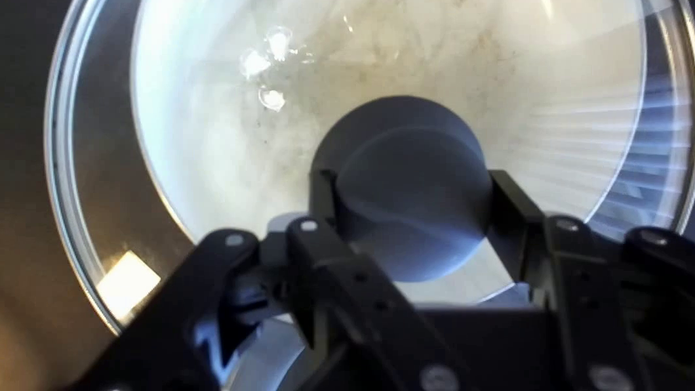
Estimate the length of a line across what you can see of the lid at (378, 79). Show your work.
Physical size ≈ 25.4 cm
Edge pixels: (47, 139), (692, 23)
Size in the image = sqrt((692 - 47)^2 + (139 - 23)^2) = 655 px
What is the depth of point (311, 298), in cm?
10.9
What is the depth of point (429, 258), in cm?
15.2
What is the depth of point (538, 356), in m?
0.09
